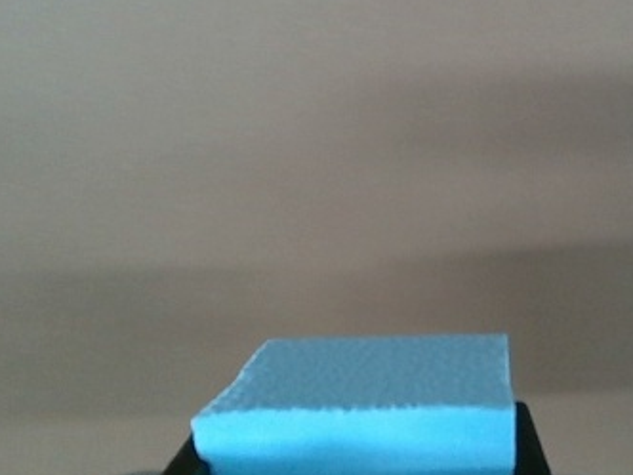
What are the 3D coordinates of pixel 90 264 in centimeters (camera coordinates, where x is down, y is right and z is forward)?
(1.0, -9.0, 31.7)

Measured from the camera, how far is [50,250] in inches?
12.46

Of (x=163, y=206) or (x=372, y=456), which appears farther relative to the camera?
(x=163, y=206)

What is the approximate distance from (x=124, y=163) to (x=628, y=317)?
215 millimetres

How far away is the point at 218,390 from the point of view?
330 mm

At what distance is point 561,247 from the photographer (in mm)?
293

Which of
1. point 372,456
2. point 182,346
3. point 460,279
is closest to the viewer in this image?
point 372,456

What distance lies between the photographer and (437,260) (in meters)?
0.300

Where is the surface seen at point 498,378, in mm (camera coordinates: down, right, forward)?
(28, 36, 145)

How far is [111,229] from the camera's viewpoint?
1.019ft

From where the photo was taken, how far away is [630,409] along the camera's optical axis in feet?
1.028

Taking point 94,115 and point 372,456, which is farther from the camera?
point 94,115

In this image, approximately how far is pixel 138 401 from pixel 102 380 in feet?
0.057

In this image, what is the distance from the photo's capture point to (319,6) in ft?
0.895

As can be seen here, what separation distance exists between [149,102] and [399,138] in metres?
0.097

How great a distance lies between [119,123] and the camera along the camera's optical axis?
29.6 centimetres

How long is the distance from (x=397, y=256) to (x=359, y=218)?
2.2 centimetres

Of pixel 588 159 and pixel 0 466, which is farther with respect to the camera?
pixel 0 466

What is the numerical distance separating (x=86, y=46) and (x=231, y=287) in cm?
10.9

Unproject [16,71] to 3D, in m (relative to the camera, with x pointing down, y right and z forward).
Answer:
(-0.064, -0.113, 0.294)

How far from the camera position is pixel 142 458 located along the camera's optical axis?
34.4 centimetres

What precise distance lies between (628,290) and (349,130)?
0.438 feet

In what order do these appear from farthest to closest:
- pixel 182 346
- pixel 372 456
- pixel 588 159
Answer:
pixel 182 346 > pixel 588 159 > pixel 372 456
